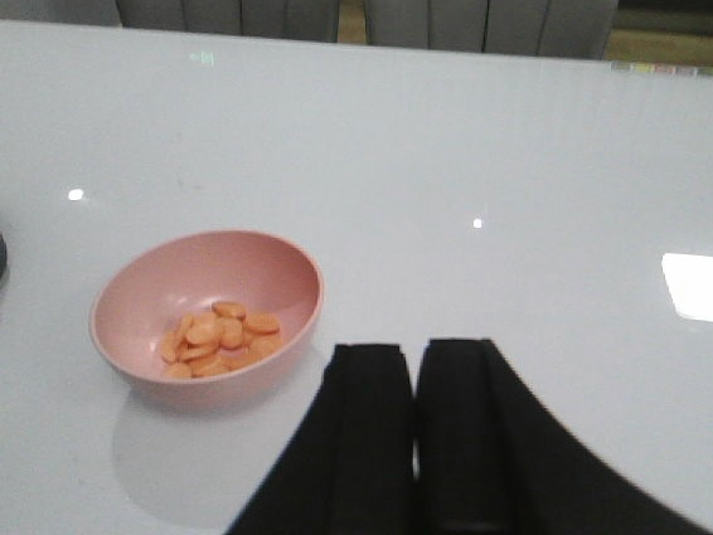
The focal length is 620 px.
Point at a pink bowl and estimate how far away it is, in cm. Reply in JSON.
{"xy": [256, 270], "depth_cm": 43.4}
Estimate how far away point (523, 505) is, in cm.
7.4
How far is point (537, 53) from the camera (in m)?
1.252
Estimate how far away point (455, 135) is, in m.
0.673
